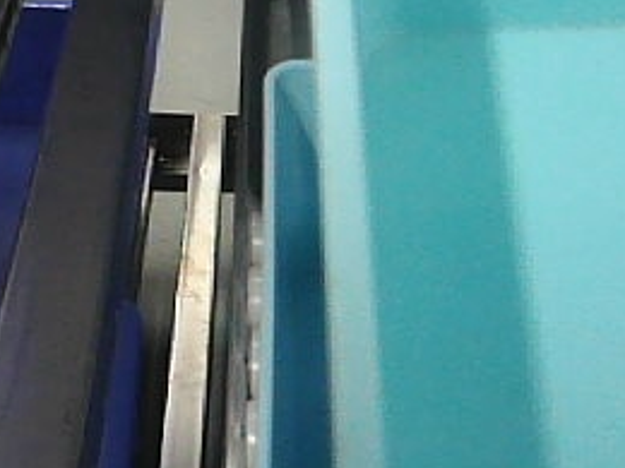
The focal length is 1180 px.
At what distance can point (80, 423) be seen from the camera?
0.387 metres

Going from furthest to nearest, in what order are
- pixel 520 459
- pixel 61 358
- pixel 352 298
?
pixel 61 358 > pixel 520 459 > pixel 352 298

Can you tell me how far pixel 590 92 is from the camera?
240 mm

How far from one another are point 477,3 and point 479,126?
0.100 ft

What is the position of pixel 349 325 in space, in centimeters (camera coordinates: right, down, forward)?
(0.4, 0.9, 11.2)

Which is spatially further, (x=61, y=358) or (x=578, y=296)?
(x=61, y=358)

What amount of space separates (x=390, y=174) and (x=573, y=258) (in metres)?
0.039

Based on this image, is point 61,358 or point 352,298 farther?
point 61,358

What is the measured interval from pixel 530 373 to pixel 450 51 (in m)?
0.076

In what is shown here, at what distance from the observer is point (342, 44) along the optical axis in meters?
0.127

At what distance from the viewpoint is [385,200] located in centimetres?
22.6

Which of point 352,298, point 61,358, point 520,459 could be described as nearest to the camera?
point 352,298

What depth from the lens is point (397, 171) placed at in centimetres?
23.1

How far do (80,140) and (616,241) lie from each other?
308 mm

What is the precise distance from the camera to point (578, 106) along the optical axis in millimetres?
238

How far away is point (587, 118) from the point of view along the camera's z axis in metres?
0.236

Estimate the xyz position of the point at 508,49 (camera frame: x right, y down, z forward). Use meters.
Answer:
(0.042, -0.039, 0.250)

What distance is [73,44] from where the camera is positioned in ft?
1.720

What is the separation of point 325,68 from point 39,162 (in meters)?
0.362

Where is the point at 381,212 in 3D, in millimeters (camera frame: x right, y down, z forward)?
(13, -4, 224)

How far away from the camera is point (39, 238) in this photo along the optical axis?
0.438m
